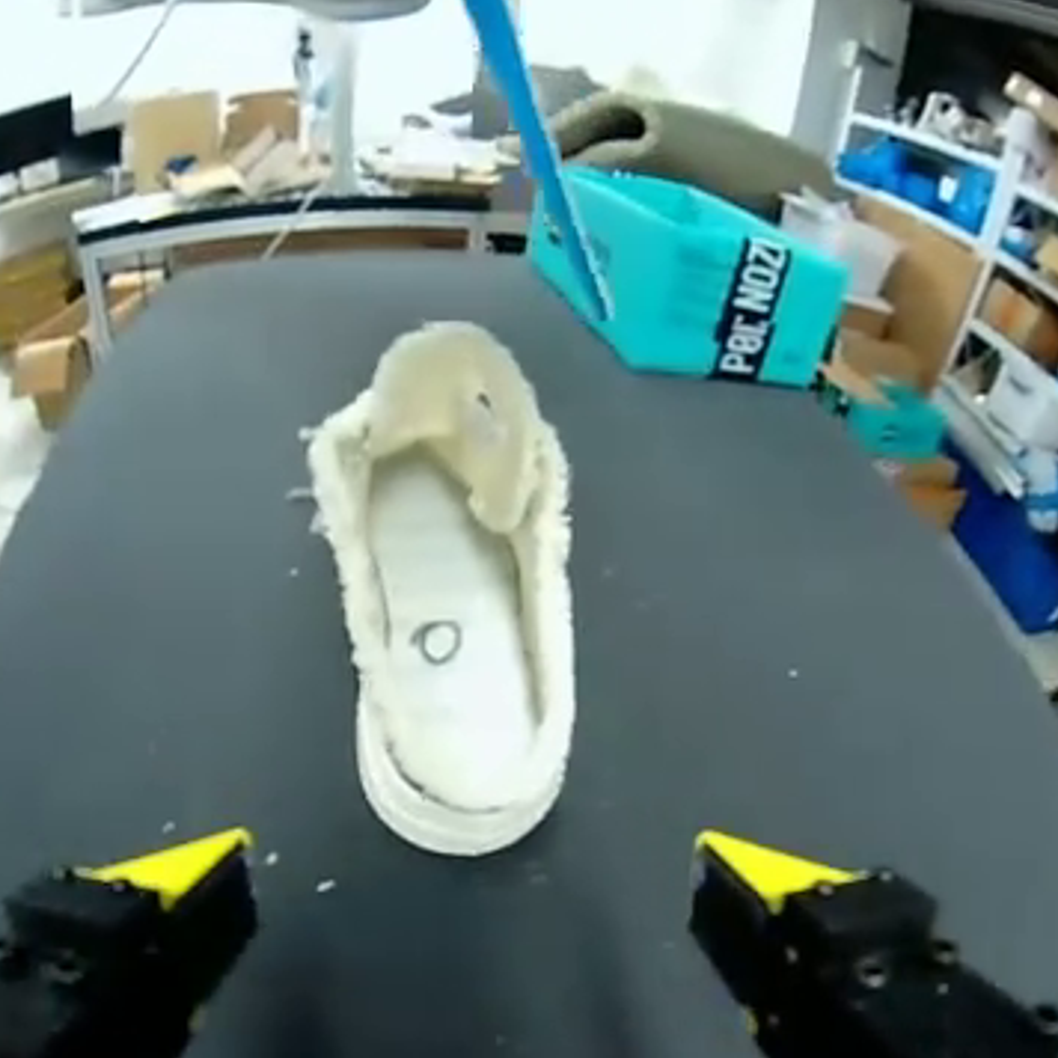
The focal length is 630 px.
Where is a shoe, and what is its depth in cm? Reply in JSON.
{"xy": [456, 604], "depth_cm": 27.1}
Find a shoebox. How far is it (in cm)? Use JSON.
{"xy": [723, 263], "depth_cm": 44.3}
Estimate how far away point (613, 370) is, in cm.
51.8
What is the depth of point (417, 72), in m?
2.20
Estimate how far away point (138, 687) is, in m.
0.25
